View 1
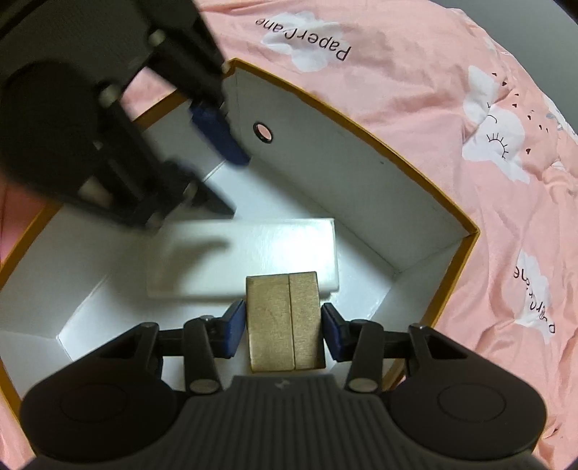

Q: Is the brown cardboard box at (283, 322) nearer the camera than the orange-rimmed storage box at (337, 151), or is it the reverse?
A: The brown cardboard box, it seems.
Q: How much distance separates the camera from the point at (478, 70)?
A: Estimated at 27.0 cm.
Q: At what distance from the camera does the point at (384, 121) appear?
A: 27.0 cm or so.
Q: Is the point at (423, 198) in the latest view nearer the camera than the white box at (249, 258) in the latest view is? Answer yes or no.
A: Yes.
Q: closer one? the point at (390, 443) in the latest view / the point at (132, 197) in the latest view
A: The point at (390, 443) in the latest view is nearer.
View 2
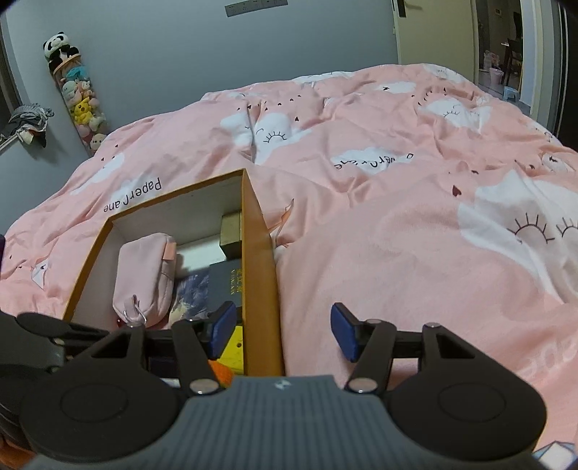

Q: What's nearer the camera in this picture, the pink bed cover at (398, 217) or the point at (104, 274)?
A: That's the pink bed cover at (398, 217).
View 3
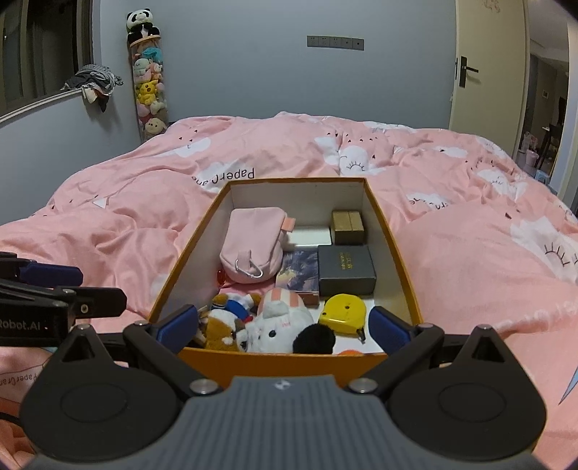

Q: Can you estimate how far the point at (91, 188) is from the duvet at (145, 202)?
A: Roughly 26.0 cm.
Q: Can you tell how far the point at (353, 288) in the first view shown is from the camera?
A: The depth is 23.5 cm.
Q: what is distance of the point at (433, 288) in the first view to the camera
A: Looks like 15.3 cm.
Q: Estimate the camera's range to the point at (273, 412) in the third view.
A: 4.6 cm or so.
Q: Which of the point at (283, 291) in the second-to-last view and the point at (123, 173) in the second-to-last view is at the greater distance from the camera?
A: Probably the point at (123, 173) in the second-to-last view.
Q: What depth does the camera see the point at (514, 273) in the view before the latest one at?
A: The depth is 14.2 cm.
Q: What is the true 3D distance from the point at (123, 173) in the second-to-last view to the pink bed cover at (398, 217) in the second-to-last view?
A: About 61.2 cm.
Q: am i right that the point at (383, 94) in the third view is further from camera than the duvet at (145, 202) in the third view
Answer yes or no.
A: Yes.
